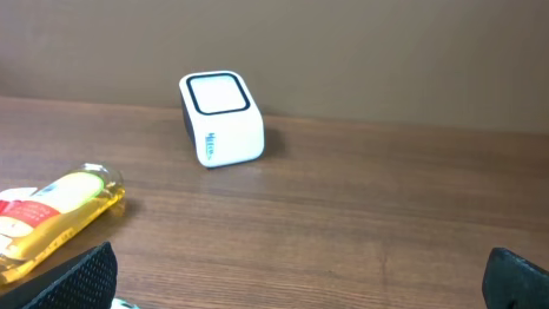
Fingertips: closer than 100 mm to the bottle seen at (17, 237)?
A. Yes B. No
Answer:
B.
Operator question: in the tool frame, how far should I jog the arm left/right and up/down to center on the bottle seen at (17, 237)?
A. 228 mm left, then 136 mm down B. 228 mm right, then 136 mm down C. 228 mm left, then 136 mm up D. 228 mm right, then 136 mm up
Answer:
A.
